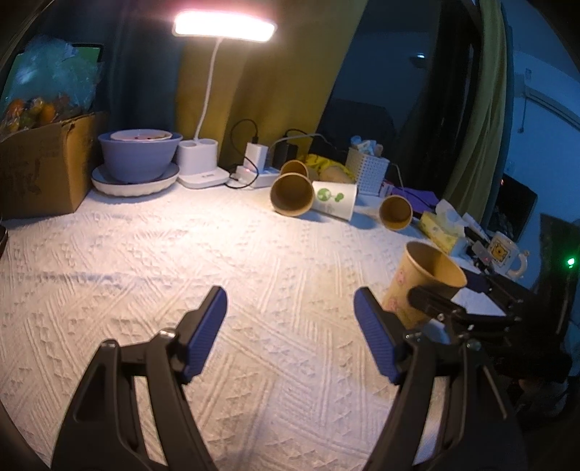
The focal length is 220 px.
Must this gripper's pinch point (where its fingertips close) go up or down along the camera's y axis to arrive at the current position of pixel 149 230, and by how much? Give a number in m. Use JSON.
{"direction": "up", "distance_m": 0.041}

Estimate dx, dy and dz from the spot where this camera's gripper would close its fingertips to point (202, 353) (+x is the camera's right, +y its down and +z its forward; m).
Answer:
(-0.035, 0.014, -0.053)

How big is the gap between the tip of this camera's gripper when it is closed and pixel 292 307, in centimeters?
7.9

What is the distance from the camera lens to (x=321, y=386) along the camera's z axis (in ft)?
0.445

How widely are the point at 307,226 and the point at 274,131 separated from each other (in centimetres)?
26.9

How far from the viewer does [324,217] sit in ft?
1.316

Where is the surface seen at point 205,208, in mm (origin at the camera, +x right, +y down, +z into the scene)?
(-127, -40, 322)

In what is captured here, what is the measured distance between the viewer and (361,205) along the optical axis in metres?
0.521

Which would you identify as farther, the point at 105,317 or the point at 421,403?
the point at 105,317

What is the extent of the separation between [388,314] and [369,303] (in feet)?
0.040

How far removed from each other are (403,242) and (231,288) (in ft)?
1.109

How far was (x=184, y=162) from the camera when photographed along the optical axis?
1.251 feet

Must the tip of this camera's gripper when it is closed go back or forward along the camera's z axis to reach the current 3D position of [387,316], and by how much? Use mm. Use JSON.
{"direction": "back", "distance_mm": 42}

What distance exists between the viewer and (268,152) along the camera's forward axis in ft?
1.616

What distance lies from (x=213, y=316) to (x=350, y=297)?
175 millimetres

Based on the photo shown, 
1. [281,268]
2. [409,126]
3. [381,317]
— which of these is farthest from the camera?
[409,126]

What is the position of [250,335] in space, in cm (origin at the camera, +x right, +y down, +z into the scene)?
(-3.0, 8.0, 16.3)

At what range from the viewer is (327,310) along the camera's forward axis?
209 mm

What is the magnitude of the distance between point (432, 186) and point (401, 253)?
935 mm

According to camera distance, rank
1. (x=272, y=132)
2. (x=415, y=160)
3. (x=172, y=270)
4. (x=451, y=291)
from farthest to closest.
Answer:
1. (x=415, y=160)
2. (x=272, y=132)
3. (x=172, y=270)
4. (x=451, y=291)

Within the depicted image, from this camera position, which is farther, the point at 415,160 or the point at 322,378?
the point at 415,160

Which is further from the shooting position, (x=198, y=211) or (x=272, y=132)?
(x=272, y=132)

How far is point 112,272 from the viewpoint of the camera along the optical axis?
0.163 m

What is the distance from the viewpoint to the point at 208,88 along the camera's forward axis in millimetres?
315

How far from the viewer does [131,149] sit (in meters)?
0.257

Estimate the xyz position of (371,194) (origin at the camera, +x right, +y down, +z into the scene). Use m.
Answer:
(0.243, -0.119, 0.616)

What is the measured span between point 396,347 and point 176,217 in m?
0.296
